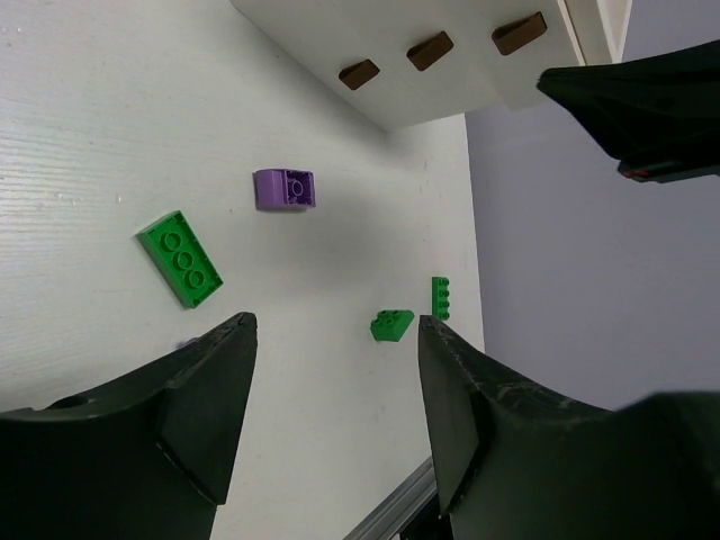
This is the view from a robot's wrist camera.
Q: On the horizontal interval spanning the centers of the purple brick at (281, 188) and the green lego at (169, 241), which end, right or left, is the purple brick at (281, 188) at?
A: right
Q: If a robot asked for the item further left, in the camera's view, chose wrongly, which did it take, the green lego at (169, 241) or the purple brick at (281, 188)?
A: the purple brick
